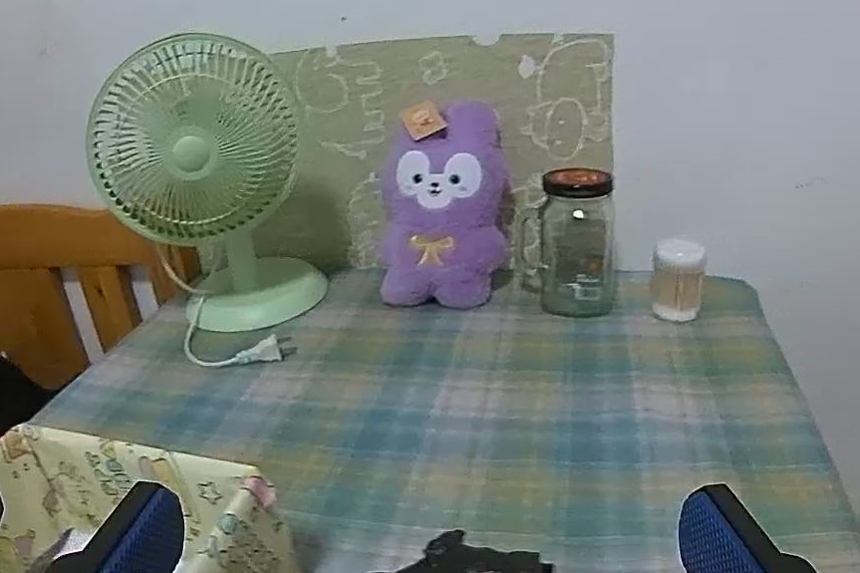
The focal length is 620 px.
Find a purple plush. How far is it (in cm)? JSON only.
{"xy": [442, 185], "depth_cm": 62.3}
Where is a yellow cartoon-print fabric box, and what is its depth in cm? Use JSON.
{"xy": [61, 482], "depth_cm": 34.1}
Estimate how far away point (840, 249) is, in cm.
62.4
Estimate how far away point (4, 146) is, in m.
0.809
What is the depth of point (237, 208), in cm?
57.3
